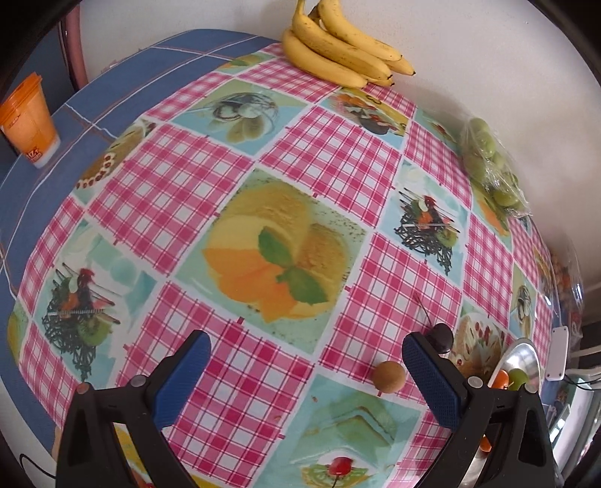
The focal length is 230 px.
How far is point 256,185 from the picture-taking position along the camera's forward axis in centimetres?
18.4

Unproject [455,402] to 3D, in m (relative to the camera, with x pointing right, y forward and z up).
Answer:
(0.052, 0.056, -0.047)

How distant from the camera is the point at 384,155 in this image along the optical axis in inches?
9.22

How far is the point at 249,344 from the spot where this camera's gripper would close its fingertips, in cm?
4.6

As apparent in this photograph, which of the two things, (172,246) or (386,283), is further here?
(386,283)

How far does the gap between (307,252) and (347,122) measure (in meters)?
0.18

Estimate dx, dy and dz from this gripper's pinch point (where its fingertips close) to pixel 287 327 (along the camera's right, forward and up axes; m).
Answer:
(-0.012, 0.027, -0.010)

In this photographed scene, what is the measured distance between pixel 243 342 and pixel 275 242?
0.254 ft

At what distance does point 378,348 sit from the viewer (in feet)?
0.56

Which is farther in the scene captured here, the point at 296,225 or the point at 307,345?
the point at 296,225

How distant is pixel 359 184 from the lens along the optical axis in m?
0.21

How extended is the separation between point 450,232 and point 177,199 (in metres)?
0.28

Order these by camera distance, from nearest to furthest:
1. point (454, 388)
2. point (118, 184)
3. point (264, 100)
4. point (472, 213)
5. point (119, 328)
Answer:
point (454, 388) < point (119, 328) < point (118, 184) < point (264, 100) < point (472, 213)

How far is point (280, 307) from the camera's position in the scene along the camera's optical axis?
6.34 inches

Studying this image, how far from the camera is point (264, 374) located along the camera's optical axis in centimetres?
14.4

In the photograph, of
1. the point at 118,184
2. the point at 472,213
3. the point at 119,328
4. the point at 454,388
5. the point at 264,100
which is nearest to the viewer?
the point at 454,388

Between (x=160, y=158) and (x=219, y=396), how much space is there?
0.689 feet

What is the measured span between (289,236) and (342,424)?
15.3 cm

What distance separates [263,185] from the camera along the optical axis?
18.5 cm

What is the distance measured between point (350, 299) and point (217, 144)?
18.5cm

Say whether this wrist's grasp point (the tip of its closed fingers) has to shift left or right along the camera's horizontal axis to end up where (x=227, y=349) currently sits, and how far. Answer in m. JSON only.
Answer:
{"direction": "left", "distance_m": 0.052}

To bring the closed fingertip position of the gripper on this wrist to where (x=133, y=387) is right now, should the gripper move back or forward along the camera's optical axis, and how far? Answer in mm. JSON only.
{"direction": "back", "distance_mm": 75}

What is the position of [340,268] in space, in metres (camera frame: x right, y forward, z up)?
(0.028, 0.181, -0.003)

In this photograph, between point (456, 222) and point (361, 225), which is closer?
point (361, 225)

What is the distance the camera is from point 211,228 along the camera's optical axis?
0.542 feet

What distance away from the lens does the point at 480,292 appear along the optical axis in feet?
0.71

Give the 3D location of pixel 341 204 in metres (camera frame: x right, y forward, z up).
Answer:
(0.033, 0.198, 0.053)
